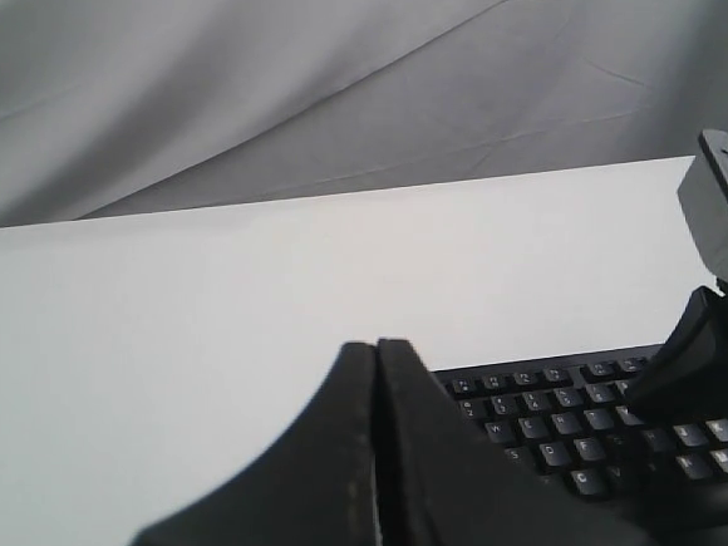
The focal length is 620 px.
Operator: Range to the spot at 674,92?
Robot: 104.8 centimeters
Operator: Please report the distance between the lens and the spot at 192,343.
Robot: 45.2 centimeters
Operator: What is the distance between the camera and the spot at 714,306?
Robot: 29.1 centimeters
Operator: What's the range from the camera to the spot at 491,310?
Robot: 46.4 centimeters
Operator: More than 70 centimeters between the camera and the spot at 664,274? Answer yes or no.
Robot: no
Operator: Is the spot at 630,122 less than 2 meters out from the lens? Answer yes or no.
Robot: yes
